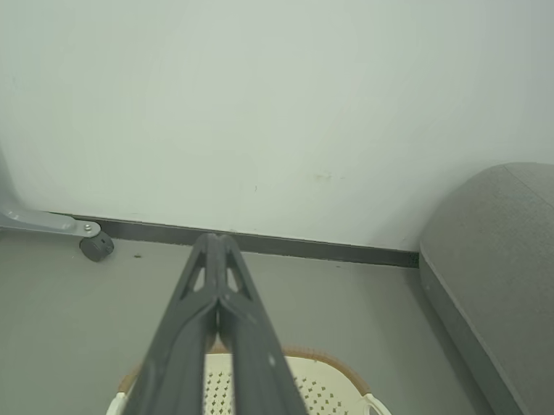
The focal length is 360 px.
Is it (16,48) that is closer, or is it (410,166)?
(16,48)

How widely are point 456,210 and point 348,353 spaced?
1.119ft

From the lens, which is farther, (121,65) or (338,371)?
(121,65)

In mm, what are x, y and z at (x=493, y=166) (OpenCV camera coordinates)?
(393, -74, 723)

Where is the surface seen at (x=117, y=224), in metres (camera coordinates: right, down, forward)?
(-0.347, 0.035, 0.727)

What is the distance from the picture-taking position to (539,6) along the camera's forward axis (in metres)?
0.61

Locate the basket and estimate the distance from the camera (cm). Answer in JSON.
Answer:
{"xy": [328, 408], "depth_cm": 47.8}

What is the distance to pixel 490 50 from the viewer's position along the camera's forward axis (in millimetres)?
638

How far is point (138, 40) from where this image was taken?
1.757ft

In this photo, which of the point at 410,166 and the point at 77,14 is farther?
the point at 410,166

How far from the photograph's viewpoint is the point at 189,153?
664 millimetres

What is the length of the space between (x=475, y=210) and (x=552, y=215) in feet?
0.40

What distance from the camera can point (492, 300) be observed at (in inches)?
24.12

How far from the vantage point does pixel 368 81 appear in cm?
63.8

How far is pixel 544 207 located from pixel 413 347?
1.081 feet

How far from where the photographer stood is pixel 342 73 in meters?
0.62

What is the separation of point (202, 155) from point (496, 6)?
514mm

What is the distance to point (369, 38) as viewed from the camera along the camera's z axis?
597 mm
